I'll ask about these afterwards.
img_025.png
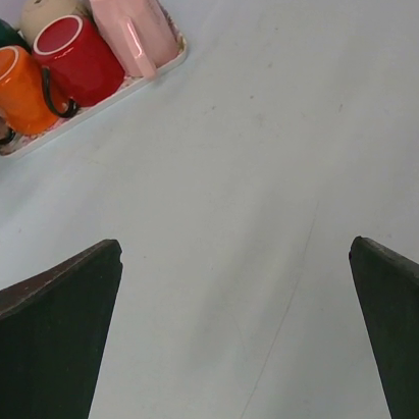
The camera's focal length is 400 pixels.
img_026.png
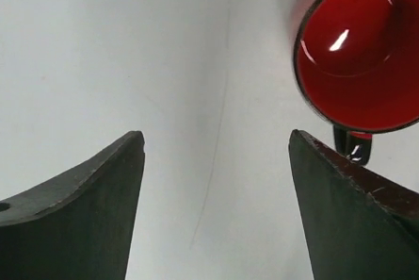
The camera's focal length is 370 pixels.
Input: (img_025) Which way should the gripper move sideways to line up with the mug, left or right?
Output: left
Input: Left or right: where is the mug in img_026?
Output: right
